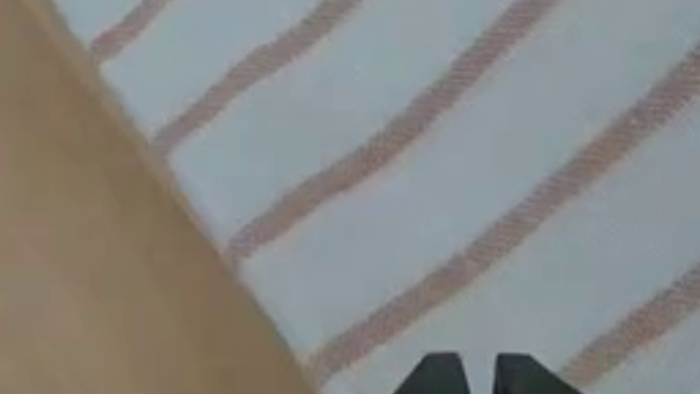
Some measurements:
How far off is the spot at 378,324 from whoever took this picture?
=> roughly 20.8 cm
distance camera the spot at 45,146
=> roughly 25.8 cm
Between the spot at 102,58 and the spot at 496,39, what's closest to the camera?
=> the spot at 496,39
Need the closer of the spot at 80,168 and the spot at 564,4 to the camera.
=> the spot at 564,4
what is distance of the spot at 427,138 to the camera
=> roughly 19.8 cm
